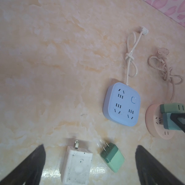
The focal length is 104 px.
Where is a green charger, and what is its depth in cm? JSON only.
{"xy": [113, 156], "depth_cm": 24.2}
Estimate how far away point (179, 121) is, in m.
0.252
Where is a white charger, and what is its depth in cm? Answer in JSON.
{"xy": [76, 163], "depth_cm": 20.7}
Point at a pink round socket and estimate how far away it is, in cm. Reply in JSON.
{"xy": [153, 128], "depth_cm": 30.2}
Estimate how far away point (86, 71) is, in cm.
28.3
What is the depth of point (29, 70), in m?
0.233
